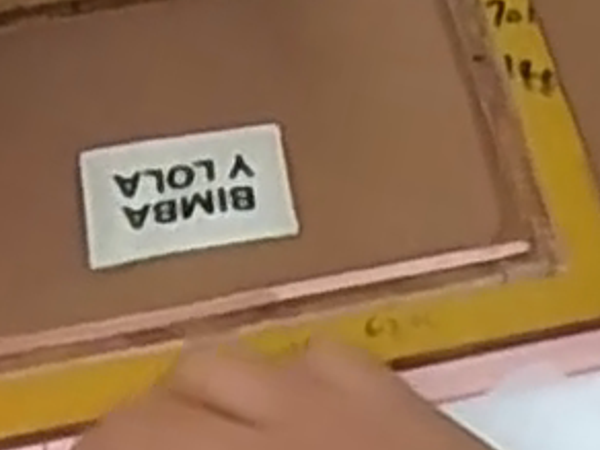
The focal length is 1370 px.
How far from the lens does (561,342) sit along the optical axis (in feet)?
1.19

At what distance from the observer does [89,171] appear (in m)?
0.40

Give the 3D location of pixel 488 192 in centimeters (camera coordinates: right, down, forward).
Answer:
(5.4, -0.9, 39.0)

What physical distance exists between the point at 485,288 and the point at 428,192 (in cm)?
3.6

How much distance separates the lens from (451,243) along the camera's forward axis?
0.38 metres

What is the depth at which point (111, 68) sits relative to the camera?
42.2 cm

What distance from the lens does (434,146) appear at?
400mm

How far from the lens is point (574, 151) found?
392mm

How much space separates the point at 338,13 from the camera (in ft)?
1.41

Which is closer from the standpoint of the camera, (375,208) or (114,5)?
(375,208)

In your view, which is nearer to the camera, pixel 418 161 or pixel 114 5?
pixel 418 161

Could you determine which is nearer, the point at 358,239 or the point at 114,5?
the point at 358,239

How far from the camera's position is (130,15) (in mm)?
436

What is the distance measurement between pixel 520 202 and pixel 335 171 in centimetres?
5.4

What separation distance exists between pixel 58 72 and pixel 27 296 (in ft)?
0.25

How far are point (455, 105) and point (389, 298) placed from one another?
0.229 feet

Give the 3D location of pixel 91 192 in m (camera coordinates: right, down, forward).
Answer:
(-0.060, -0.010, 0.397)

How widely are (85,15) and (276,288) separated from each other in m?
0.12

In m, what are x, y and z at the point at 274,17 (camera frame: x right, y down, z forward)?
(-0.008, -0.066, 0.432)

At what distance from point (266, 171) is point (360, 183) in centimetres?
2.8

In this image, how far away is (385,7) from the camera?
43.1cm
